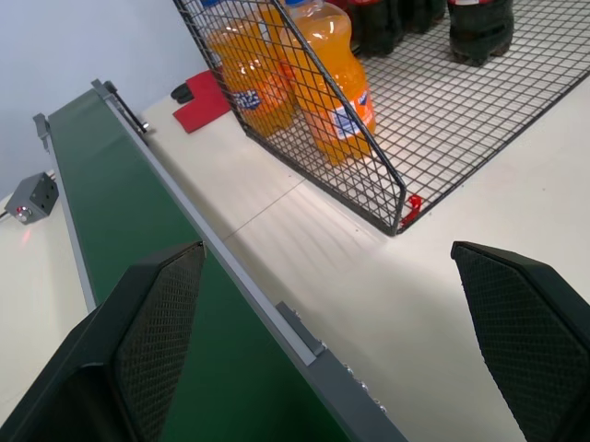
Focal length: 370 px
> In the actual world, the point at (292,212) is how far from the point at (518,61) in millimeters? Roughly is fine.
267
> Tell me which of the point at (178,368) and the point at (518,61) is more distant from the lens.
point at (518,61)
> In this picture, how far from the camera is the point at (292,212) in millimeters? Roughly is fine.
323
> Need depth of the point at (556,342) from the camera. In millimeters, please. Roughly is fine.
64
